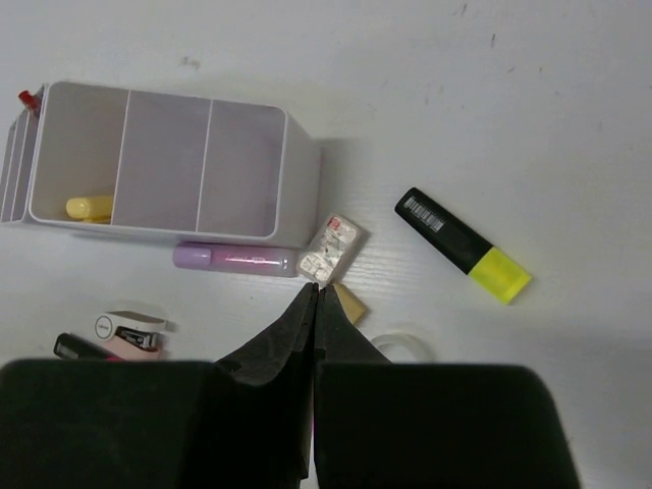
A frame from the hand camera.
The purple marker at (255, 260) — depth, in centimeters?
It's roughly 33.3 centimeters from the lens.
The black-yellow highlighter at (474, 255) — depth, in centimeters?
It's roughly 27.5 centimeters from the lens.
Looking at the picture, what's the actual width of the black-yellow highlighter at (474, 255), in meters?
0.026 meters
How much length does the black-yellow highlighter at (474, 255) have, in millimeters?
105 millimeters.
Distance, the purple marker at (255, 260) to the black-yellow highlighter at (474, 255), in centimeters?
Around 17.2 centimeters.
